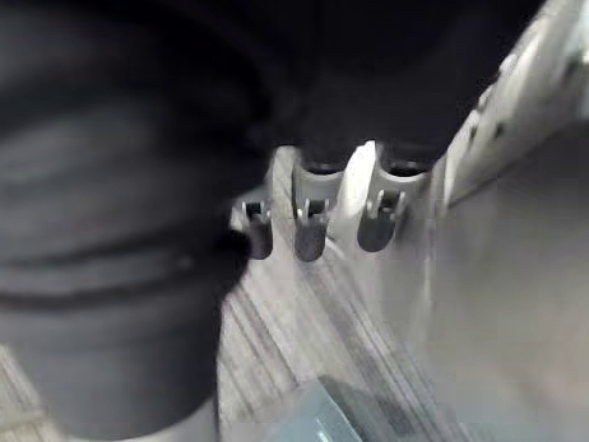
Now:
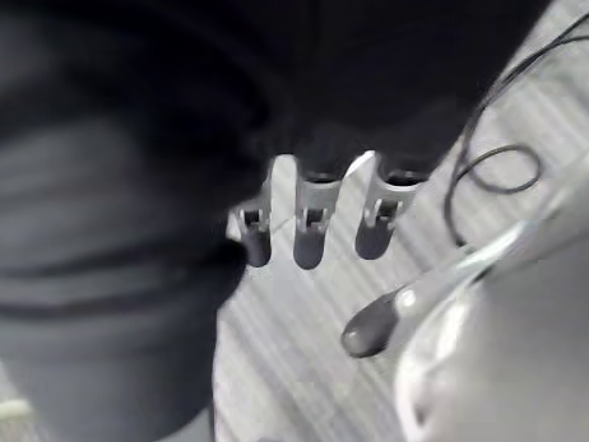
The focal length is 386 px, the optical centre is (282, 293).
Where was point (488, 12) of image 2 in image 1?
on the gripper
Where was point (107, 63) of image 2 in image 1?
on the gripper
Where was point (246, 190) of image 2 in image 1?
on the gripper
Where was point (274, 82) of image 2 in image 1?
on the gripper
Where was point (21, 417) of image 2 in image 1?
hidden
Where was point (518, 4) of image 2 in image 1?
on the gripper
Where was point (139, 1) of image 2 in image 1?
on the gripper
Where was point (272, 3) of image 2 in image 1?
on the gripper
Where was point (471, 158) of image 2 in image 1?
hidden
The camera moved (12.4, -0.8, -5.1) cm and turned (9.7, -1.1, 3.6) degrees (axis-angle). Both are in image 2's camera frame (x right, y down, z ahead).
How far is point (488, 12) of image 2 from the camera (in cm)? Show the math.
Same point in image 1: it moves with the camera, so can't triangulate
Depth ≈ 5.8 cm
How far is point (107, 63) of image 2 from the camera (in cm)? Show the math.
Same point in image 1: it moves with the camera, so can't triangulate
Depth ≈ 4.0 cm
